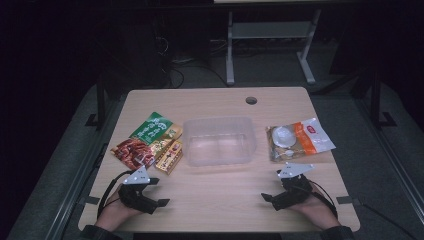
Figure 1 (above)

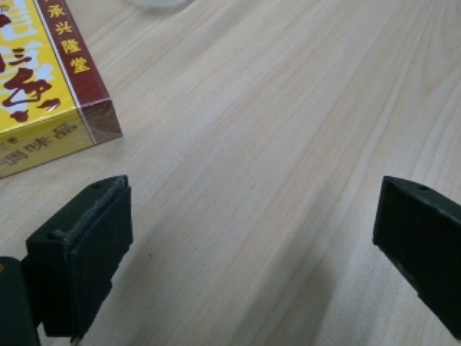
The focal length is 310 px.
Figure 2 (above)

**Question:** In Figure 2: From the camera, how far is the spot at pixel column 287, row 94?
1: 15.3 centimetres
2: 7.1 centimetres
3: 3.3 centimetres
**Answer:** 1: 15.3 centimetres

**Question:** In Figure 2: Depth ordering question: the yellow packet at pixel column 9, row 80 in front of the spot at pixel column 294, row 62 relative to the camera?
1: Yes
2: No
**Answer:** 1: Yes

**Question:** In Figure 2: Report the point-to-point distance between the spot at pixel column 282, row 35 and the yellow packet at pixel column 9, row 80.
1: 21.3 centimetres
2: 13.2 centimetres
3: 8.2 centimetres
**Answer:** 2: 13.2 centimetres

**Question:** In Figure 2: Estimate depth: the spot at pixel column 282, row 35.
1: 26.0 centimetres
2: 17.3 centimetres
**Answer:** 2: 17.3 centimetres

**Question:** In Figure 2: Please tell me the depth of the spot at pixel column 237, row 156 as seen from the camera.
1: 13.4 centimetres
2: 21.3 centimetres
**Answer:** 1: 13.4 centimetres

